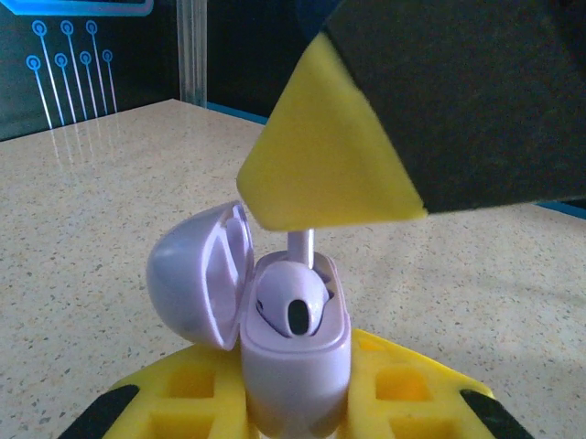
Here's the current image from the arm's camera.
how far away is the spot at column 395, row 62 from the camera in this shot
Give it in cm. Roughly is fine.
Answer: 5 centimetres.
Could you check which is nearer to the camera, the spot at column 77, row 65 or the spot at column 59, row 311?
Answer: The spot at column 59, row 311.
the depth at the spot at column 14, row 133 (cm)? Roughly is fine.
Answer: 46 centimetres.
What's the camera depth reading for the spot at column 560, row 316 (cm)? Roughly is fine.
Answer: 30 centimetres.
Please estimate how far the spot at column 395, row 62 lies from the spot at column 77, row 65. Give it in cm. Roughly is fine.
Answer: 58 centimetres.
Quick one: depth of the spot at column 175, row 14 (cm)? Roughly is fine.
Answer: 62 centimetres.
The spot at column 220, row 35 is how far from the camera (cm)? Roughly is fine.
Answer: 64 centimetres.
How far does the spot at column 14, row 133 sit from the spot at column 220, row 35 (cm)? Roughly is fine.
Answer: 37 centimetres.
